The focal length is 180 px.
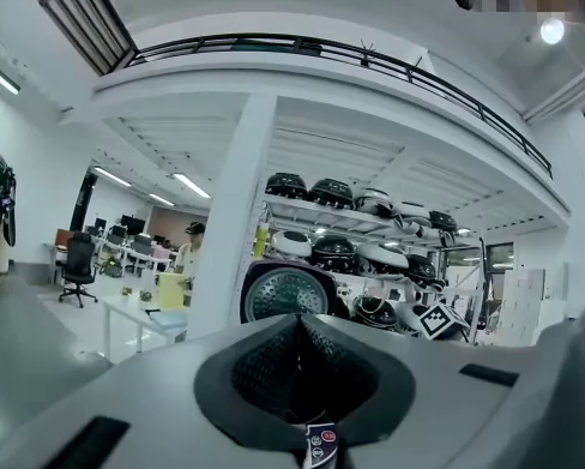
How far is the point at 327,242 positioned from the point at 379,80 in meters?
1.391

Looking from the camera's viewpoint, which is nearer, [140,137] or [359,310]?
[359,310]

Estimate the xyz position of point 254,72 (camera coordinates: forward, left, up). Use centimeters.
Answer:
(120.1, 32.3, 135.9)

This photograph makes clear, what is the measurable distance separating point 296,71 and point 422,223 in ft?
5.083

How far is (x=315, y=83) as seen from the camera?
1.196m

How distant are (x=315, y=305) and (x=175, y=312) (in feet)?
4.988

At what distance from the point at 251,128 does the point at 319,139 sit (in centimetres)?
115.4

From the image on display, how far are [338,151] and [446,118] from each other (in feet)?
4.215

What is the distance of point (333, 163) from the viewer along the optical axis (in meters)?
2.481

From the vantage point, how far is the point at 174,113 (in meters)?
1.516

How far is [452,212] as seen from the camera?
2.991m

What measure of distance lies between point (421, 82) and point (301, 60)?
1636 mm

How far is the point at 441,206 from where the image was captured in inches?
116.57

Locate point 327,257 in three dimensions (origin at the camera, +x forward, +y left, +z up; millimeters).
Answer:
(1167, -230, -150)

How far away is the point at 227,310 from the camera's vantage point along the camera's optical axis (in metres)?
1.008

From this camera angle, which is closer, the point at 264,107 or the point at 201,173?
the point at 264,107

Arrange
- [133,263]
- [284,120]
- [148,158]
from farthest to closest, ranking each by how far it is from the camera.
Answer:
[133,263], [148,158], [284,120]

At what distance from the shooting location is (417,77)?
59.93 inches

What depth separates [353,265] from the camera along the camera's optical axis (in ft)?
3.968

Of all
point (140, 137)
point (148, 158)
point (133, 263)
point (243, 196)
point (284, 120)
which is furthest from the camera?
point (133, 263)

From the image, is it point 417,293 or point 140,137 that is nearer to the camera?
point 417,293

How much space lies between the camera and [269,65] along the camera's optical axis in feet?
3.737

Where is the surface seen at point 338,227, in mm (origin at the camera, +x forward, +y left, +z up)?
(1780, -462, 71)
